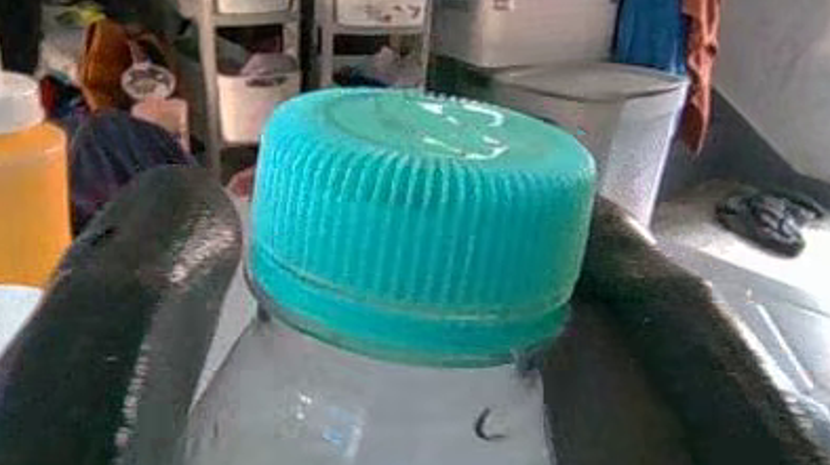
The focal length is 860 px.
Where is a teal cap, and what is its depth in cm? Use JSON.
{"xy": [422, 221], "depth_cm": 6.7}
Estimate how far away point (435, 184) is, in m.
0.067
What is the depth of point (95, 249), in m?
0.078
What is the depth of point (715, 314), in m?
0.071
